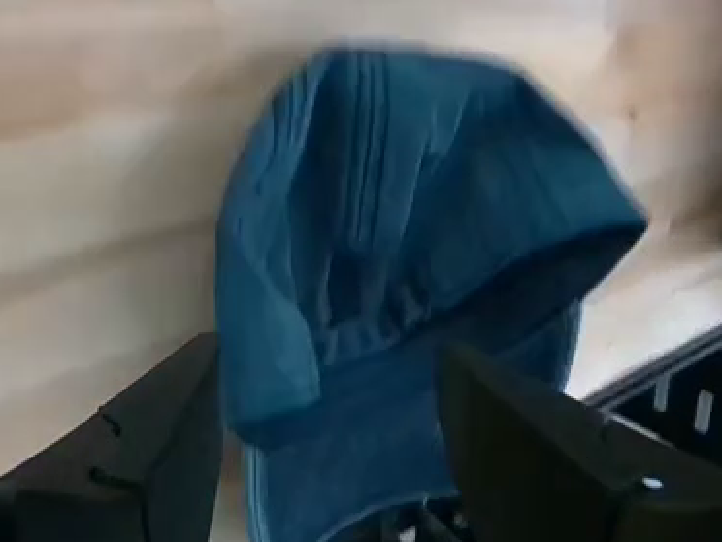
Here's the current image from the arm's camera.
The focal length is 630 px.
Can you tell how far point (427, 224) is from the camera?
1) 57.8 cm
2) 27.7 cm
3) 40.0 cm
2) 27.7 cm
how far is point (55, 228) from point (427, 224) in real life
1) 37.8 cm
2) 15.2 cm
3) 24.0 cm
2) 15.2 cm
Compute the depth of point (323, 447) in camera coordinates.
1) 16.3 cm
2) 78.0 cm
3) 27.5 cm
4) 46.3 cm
3) 27.5 cm
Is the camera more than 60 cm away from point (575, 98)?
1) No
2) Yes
1) No
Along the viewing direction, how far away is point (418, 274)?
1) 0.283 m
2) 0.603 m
1) 0.283 m
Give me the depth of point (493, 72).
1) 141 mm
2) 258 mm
2) 258 mm
